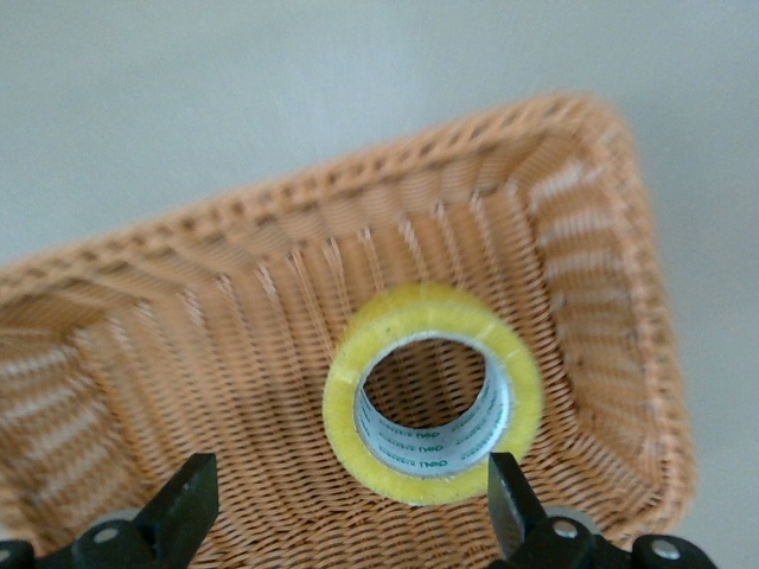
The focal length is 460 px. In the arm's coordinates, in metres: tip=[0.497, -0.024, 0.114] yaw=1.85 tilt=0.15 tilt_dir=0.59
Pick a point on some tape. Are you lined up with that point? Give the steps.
Tape: at (420, 467)
Spot straight below the gripper: (355, 388)
Error right in the image ≈ 0.033 m
Error up in the image ≈ -0.053 m
Image right, in the arm's axes = (cos(yaw), sin(yaw)) = (cos(1.85), sin(1.85)) = (-0.276, 0.961)
Image up, in the arm's axes = (-sin(yaw), cos(yaw)) = (-0.961, -0.276)
Move = error right * image right + error up * image up = 0.033 * (-0.276, 0.961) + (-0.053) * (-0.961, -0.276) = (0.042, 0.046) m
Goal = tip + move = (0.497, -0.024) + (0.042, 0.046) = (0.539, 0.022) m
Length of the move = sqrt(0.042^2 + 0.046^2) = 0.062 m
Lined up (within 0.02 m)? 0.062 >= 0.02, so no
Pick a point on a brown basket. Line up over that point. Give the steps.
Brown basket: at (170, 338)
Spot straight below the gripper: (355, 388)
Error right in the image ≈ -0.109 m
Error up in the image ≈ 0.011 m
Image right, in the arm's axes = (cos(yaw), sin(yaw)) = (cos(1.85), sin(1.85)) = (-0.276, 0.961)
Image up, in the arm's axes = (-sin(yaw), cos(yaw)) = (-0.961, -0.276)
Move = error right * image right + error up * image up = -0.109 * (-0.276, 0.961) + 0.011 * (-0.961, -0.276) = (0.020, -0.108) m
Goal = tip + move = (0.497, -0.024) + (0.020, -0.108) = (0.517, -0.132) m
Length of the move = sqrt(0.020^2 + (-0.108)^2) = 0.110 m
Lined up before moving (within 0.02 m)? 0.110 >= 0.02, so no
